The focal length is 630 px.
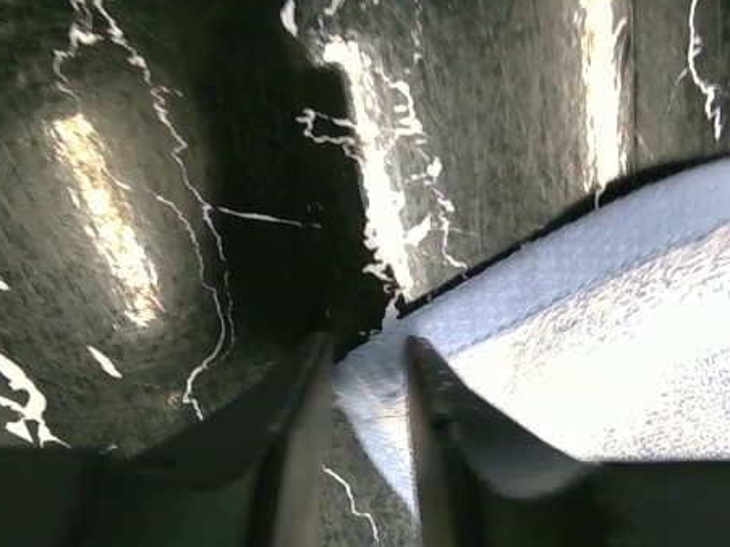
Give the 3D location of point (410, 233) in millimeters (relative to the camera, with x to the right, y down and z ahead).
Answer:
(10, -9, 145)

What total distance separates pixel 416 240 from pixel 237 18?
0.198 feet

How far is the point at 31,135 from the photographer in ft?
0.400

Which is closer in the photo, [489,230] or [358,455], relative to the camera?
[489,230]

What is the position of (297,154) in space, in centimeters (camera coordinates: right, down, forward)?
(-1.4, -2.5, 13.3)

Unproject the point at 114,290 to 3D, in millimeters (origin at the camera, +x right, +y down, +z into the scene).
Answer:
(-55, 4, 138)

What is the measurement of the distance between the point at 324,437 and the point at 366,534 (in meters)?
0.062

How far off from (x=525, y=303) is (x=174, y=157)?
0.088m

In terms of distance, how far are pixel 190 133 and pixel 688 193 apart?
0.116 m

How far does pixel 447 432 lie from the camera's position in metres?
0.087

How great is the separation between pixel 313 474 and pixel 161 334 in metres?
0.053

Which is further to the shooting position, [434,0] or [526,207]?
[526,207]

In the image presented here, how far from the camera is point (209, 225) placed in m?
0.136

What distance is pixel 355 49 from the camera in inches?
4.97

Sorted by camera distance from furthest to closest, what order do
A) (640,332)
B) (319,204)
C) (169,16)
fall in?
(640,332) > (319,204) > (169,16)

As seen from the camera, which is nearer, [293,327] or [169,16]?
[169,16]

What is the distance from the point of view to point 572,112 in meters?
0.140

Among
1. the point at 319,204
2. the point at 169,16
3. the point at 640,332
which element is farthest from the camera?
the point at 640,332

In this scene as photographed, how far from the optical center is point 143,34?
11.8 centimetres

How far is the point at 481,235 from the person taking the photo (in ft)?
0.486

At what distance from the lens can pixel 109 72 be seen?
120 mm

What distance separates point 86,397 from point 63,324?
0.77 inches

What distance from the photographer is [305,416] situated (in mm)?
97
